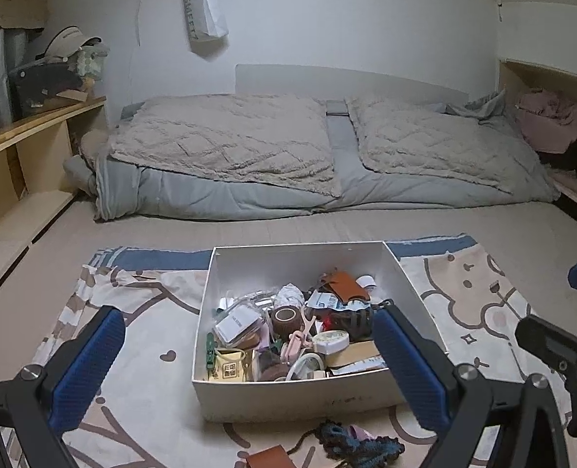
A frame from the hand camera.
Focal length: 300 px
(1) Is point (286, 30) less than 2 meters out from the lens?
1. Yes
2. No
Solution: 1
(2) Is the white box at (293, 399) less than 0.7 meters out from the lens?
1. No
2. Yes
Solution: 2
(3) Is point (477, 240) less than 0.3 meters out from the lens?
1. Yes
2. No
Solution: 2
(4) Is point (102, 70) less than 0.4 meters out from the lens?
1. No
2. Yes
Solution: 1
